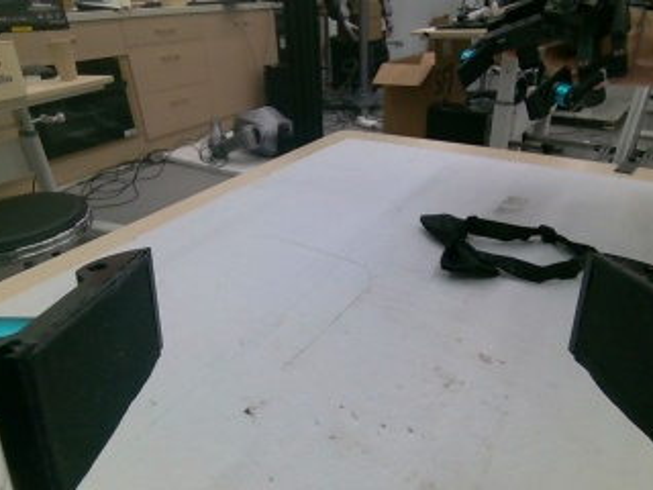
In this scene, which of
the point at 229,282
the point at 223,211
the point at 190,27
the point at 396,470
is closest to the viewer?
the point at 396,470

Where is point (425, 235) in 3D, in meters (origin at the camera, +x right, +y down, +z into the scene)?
(0.092, -0.009, 0.416)

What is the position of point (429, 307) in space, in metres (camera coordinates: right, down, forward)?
(0.074, 0.045, 0.320)

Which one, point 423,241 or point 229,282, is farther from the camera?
point 423,241

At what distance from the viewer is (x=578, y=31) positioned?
35.8 centimetres

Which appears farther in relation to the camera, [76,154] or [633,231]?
[76,154]

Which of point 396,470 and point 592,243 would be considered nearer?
point 396,470

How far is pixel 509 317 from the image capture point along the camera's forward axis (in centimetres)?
30.6

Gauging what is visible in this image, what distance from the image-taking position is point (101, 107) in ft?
8.155

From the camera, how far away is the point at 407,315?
1.027 ft

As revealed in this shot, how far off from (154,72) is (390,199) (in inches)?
103.98

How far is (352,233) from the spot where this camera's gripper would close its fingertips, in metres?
0.312

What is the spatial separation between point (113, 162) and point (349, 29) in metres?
2.111

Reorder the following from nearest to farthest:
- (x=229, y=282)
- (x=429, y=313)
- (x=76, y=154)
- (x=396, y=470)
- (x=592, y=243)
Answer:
1. (x=396, y=470)
2. (x=429, y=313)
3. (x=229, y=282)
4. (x=592, y=243)
5. (x=76, y=154)

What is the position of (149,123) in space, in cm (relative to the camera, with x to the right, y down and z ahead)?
(-110.5, -76.0, 273.2)

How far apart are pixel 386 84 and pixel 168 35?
1.430 metres

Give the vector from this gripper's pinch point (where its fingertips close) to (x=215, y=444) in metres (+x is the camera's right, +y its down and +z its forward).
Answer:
(-0.066, 0.097, 0.114)

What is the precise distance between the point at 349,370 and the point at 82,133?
2.672 meters

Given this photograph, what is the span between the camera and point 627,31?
0.339 metres

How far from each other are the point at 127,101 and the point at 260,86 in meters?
1.098

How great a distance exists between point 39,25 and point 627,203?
187.8cm

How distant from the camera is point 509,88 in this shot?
1968 millimetres

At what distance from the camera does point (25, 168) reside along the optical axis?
1697mm

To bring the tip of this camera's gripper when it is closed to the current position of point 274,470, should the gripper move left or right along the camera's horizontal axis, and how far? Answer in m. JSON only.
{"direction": "left", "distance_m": 0.034}

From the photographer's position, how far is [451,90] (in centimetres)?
240.9

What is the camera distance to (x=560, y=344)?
282mm

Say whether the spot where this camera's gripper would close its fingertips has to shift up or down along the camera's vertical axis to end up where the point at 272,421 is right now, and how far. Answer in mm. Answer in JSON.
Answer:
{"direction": "down", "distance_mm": 89}
